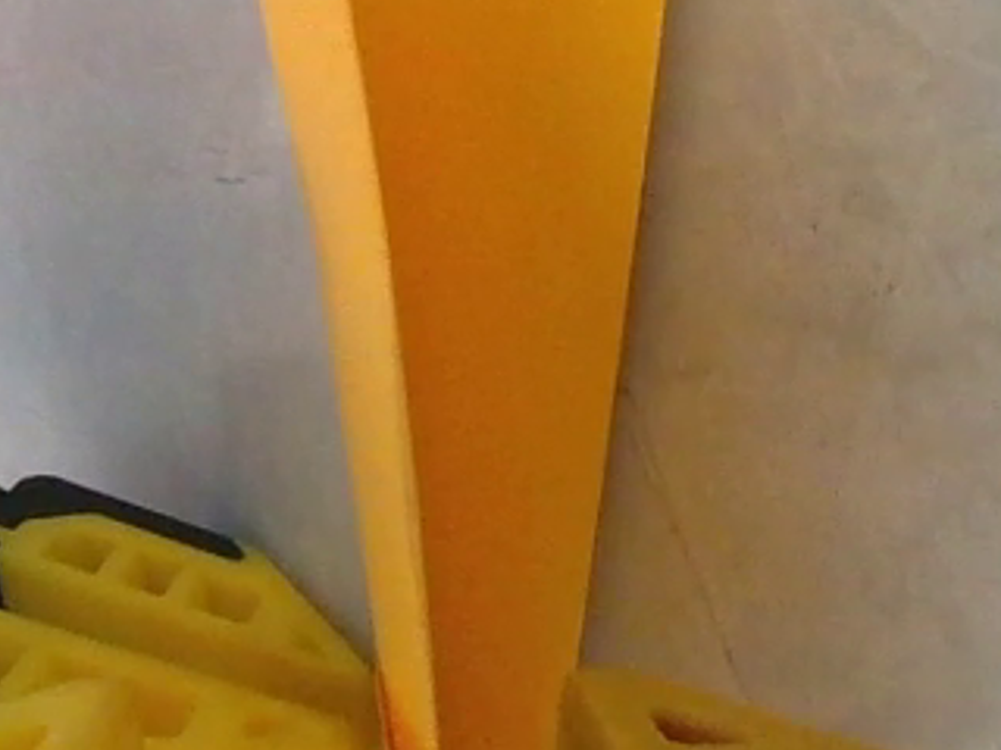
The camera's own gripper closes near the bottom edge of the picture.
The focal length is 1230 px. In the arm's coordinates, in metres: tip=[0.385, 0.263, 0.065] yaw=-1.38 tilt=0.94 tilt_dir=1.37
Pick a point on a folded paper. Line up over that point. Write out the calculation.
Folded paper: pixel (483, 307)
Going straight down, the gripper lands at: (747, 576)
Offset right in the picture ≈ -0.030 m
Offset up in the picture ≈ 0.025 m
Picture right, in the arm's axes = (cos(yaw), sin(yaw)) = (cos(-1.38), sin(-1.38)) = (0.190, -0.982)
Picture up, in the arm's axes = (-sin(yaw), cos(yaw)) = (0.982, 0.190)
Move = offset right · picture right + offset up · picture up = -0.030 · (0.190, -0.982) + 0.025 · (0.982, 0.190) = (0.019, 0.034) m
Goal = tip + move = (0.385, 0.263) + (0.019, 0.034) = (0.404, 0.297) m
Length of the move = √(0.019² + 0.034²) = 0.039 m
Lined up before the move (within 0.02 m)? 0.039 ≥ 0.02, so no
